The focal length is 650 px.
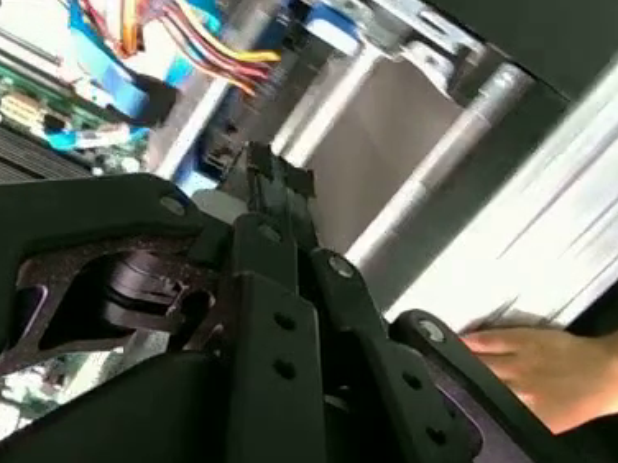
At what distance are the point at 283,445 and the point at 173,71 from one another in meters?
0.26

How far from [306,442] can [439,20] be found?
0.579ft

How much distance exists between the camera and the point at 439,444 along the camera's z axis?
0.09 metres

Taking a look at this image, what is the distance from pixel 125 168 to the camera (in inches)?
15.25

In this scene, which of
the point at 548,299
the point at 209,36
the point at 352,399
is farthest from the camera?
the point at 548,299

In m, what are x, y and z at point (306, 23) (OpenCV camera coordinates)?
(-0.001, -0.070, 0.220)

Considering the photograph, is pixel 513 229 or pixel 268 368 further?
pixel 513 229

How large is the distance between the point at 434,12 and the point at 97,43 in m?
0.11

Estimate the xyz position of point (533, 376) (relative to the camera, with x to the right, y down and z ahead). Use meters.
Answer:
(0.168, 0.110, 0.517)

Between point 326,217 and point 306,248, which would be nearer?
point 306,248

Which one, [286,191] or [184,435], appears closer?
[184,435]

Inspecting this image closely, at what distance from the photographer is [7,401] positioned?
47.6 cm

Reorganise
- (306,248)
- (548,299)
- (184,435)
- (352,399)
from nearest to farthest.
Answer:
(184,435) → (352,399) → (306,248) → (548,299)

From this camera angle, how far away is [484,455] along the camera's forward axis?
0.361 ft

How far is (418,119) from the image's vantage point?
30.5cm

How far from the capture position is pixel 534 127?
23.8cm

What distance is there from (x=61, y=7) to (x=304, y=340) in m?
0.32

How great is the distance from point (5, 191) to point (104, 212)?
0.01 m

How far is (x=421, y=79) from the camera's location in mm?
320

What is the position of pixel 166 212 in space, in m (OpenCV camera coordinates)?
(-0.024, -0.003, 0.107)

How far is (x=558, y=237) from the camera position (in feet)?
1.63

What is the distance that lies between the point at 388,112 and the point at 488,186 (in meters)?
0.10

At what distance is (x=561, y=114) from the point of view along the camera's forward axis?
0.24 meters
